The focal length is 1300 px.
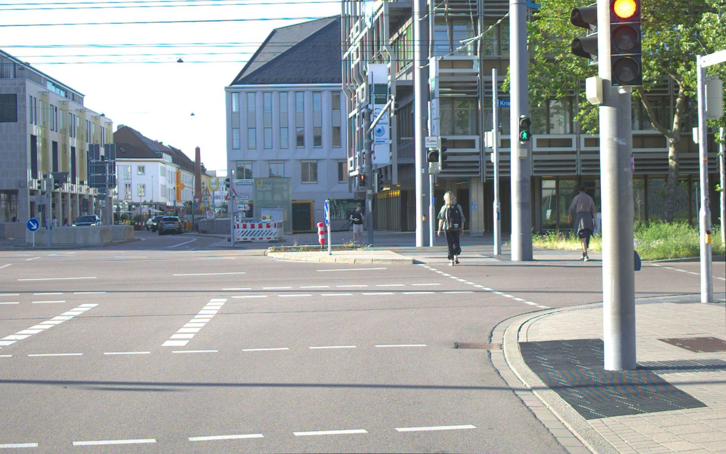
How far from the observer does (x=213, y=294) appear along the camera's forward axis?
2123 centimetres

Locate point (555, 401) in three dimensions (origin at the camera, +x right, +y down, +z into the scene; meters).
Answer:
(1.50, 1.37, 9.96)

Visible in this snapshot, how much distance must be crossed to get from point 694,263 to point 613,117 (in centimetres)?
4591

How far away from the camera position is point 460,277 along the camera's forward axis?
81.4ft

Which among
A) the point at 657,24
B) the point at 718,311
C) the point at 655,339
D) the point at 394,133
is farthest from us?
the point at 394,133

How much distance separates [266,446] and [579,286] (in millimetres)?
15373

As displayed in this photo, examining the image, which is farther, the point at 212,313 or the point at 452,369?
the point at 212,313

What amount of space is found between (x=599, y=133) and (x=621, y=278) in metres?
42.7

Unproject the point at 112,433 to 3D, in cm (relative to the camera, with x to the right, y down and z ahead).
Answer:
(-166, 140, 865)

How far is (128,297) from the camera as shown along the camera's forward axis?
20.7m

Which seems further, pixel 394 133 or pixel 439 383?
pixel 394 133

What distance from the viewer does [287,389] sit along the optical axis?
10.6 m

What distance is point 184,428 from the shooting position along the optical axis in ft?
28.9

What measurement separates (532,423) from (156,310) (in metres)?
10.3

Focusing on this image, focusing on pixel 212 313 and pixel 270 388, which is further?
pixel 212 313

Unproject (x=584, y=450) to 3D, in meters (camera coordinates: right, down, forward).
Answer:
(1.39, 1.40, 8.05)

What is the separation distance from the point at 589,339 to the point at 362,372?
3.52m

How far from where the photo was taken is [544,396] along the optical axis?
10272mm

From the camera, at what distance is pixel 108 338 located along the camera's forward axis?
47.6 ft

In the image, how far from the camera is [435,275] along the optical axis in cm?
2520

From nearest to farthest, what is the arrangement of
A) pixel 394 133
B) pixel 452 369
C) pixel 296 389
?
pixel 296 389, pixel 452 369, pixel 394 133

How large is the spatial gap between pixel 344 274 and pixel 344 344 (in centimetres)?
1190

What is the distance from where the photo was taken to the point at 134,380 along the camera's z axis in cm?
1119
